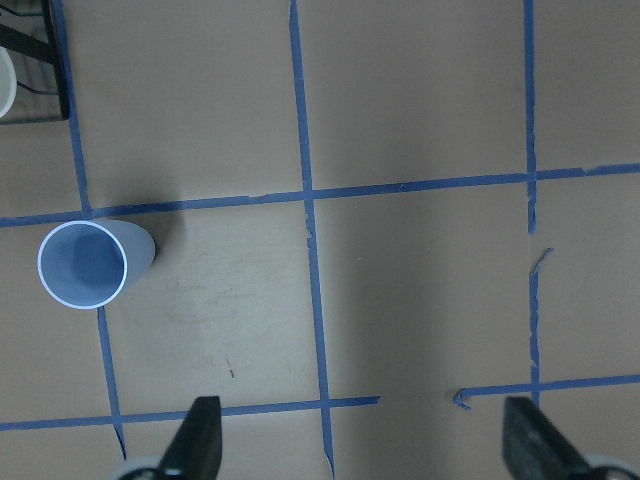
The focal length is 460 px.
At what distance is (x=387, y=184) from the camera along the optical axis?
496mm

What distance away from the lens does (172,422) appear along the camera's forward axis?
20.90 inches

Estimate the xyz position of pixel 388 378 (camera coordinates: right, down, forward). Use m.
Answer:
(0.074, 0.155, 0.525)

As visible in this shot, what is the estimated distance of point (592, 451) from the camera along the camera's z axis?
537mm

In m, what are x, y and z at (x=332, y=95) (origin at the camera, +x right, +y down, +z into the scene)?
(0.010, -0.153, 0.484)

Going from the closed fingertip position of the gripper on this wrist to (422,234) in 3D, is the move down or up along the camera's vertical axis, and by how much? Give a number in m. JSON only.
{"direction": "up", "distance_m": 0.065}

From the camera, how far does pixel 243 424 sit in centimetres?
53.2

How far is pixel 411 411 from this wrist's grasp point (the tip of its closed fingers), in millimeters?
404

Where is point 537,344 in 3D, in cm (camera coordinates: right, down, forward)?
(24.1, 11.5, 52.0)

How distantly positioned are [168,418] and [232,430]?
74 mm

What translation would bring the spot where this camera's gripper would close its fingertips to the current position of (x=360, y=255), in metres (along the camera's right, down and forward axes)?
(0.029, -0.043, 0.346)

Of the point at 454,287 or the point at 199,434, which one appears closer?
the point at 199,434

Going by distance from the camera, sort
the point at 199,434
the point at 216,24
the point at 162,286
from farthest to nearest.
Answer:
the point at 162,286, the point at 216,24, the point at 199,434

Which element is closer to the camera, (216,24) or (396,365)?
(216,24)

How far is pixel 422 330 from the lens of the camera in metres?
0.517

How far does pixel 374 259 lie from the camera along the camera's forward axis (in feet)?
1.663

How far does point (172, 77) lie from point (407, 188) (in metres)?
0.272

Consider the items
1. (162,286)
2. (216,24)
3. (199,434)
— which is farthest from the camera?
(162,286)

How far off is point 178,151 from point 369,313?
0.270 meters

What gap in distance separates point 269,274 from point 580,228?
0.342 metres

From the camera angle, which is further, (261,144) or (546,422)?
(261,144)

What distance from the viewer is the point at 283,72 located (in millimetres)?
480

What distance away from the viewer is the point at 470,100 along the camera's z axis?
0.485m

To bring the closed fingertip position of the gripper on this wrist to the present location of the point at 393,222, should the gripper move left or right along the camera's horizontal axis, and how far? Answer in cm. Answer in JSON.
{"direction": "right", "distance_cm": 6.4}

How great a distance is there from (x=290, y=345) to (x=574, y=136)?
38.0 centimetres

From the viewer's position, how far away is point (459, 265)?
0.508 m

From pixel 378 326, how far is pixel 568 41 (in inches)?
14.15
